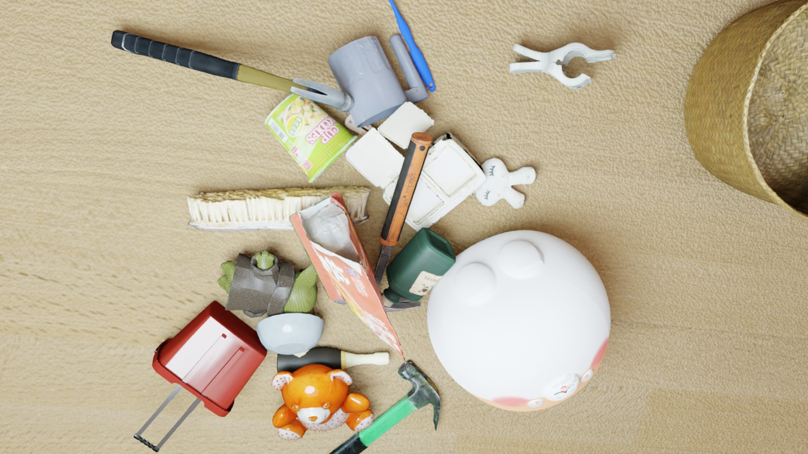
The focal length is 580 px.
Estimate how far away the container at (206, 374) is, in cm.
90.8
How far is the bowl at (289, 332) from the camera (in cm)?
91.6
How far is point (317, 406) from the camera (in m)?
0.884
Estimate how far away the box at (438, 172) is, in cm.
86.1
